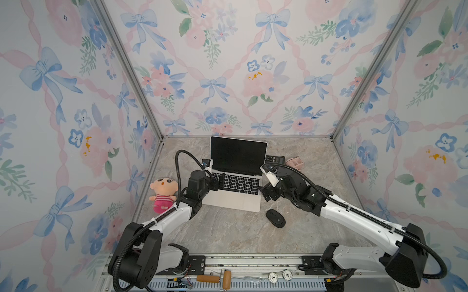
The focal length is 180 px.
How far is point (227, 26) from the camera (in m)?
0.782
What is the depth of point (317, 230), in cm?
84.9
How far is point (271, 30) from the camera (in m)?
0.795
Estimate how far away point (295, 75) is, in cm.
93.9
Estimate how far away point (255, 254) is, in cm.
78.9
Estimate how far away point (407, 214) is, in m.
0.725
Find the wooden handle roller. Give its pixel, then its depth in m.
(225, 276), 0.715 m
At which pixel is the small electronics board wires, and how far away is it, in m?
(180, 282), 0.728 m
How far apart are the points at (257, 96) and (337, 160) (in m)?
0.622
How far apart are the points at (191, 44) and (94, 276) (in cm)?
103.6
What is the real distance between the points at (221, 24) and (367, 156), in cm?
95.8
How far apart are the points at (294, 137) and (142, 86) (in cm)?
96.0
